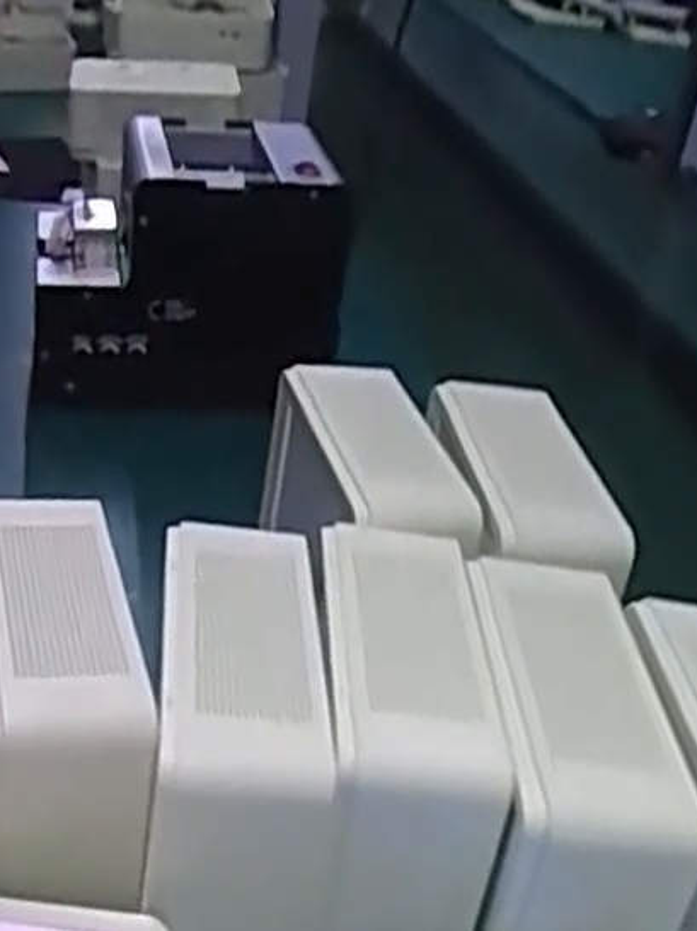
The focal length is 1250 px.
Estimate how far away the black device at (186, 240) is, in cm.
82.4
